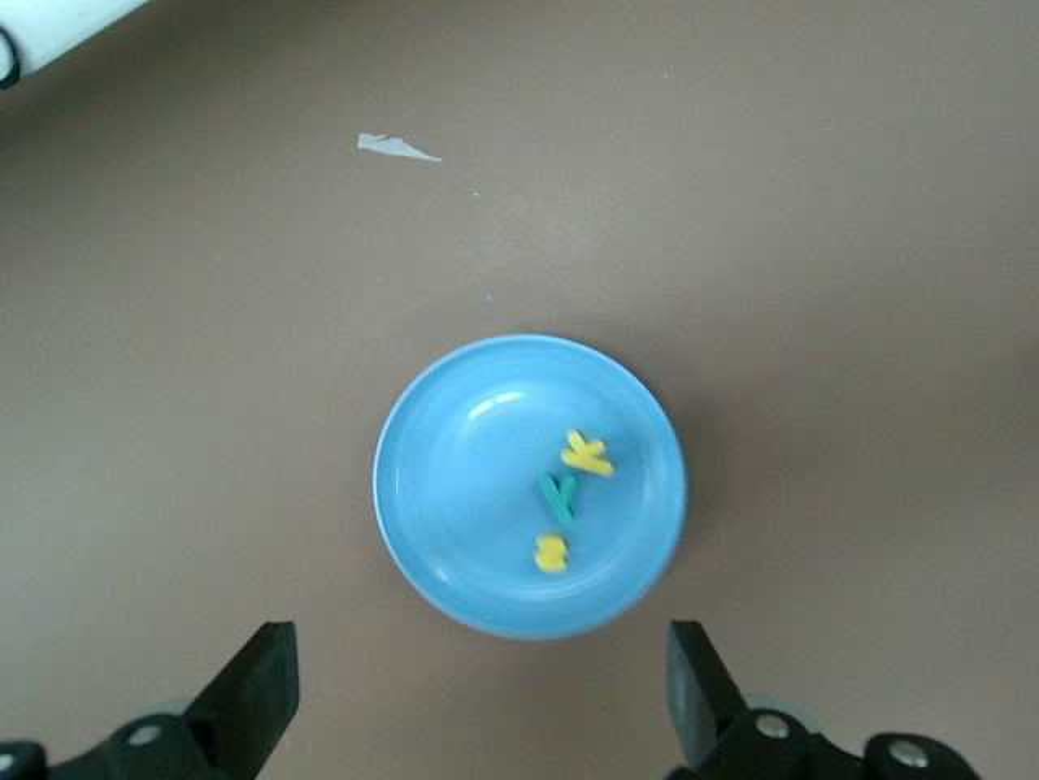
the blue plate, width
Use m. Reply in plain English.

Roughly 0.197 meters.

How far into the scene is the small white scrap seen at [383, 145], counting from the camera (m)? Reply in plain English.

Around 0.393 meters.

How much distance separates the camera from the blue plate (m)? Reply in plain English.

That's 0.411 meters.

